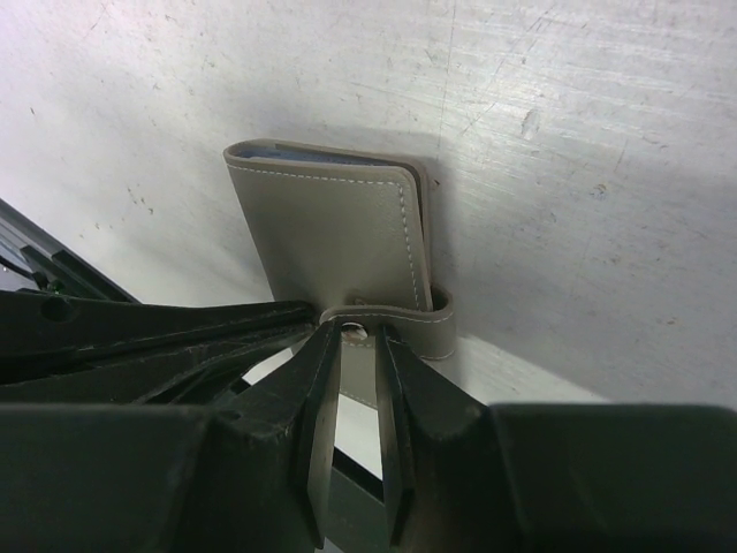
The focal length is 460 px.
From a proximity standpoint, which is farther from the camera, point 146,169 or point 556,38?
point 146,169

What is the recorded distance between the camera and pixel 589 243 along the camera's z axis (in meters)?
0.11

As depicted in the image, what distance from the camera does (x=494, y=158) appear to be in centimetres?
11.1

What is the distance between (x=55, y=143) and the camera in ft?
0.93

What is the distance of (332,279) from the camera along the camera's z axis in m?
0.15

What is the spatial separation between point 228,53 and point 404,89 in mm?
69

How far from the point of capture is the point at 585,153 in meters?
0.10

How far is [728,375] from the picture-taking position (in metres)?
0.10

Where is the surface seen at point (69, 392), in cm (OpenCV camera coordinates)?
(-8.1, 3.2, 12.2)

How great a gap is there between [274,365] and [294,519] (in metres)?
0.20

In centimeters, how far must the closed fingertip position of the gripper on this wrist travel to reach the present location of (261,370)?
14.8

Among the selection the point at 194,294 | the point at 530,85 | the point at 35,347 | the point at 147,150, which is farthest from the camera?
the point at 194,294

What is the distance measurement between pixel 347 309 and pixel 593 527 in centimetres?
12.5

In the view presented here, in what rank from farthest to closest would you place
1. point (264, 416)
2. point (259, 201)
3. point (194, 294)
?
point (194, 294) → point (259, 201) → point (264, 416)

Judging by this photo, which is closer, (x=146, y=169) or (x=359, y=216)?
(x=359, y=216)

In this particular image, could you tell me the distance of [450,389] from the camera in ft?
0.29

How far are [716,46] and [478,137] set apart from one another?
4.8 centimetres

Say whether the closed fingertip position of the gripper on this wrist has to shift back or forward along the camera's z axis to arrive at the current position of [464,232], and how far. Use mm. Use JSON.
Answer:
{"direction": "back", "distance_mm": 20}

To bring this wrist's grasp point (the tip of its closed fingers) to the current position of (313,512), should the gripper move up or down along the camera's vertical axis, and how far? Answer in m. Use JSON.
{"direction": "down", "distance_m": 0.021}

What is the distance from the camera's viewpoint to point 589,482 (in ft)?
0.10

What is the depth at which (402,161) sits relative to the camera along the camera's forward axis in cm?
12.6

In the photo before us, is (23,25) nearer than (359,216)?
No

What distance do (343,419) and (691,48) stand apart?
0.21 metres

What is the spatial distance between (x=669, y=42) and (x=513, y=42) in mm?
29

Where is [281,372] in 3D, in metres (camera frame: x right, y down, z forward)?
(-0.018, 0.021, 0.098)

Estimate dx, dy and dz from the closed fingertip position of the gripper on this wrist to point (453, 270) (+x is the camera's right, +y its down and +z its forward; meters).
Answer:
(0.030, -0.020, -0.010)

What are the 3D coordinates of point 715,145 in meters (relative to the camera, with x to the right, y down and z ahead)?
(0.065, -0.024, 0.083)
